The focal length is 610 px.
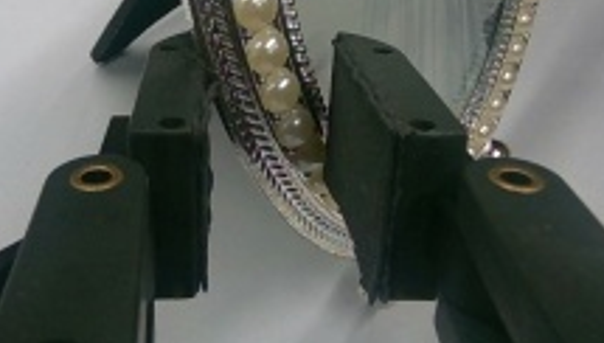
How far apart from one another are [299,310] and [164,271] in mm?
79

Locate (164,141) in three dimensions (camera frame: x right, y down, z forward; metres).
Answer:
(-0.018, -0.004, 0.079)

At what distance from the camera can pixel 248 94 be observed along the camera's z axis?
97mm

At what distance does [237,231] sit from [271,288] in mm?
18

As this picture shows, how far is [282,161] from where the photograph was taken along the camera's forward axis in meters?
0.105

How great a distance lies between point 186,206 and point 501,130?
5.64 inches

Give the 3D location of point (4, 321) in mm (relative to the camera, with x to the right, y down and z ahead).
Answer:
(-27, 14, 53)

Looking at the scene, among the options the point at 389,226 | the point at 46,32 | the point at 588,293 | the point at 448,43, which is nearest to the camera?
the point at 588,293

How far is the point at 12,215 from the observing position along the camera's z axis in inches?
6.47

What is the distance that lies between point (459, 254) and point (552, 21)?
0.598 ft

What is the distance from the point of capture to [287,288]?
16.4 centimetres

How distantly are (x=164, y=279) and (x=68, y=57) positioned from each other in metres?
0.137

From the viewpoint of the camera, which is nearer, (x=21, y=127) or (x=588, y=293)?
(x=588, y=293)

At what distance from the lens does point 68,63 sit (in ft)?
0.645

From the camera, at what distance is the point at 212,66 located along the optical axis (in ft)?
0.311

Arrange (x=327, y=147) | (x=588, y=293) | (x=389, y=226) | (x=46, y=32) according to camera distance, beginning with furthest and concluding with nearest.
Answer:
(x=46, y=32) > (x=327, y=147) > (x=389, y=226) > (x=588, y=293)

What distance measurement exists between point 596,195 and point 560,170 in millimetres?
12

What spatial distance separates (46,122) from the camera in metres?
0.182

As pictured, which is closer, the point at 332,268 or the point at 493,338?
the point at 493,338

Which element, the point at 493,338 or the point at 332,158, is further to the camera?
the point at 332,158

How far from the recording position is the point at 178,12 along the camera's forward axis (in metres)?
0.217

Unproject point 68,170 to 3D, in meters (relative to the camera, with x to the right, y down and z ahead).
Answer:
(-0.030, 0.000, 0.075)

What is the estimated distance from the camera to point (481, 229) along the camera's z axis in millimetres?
74
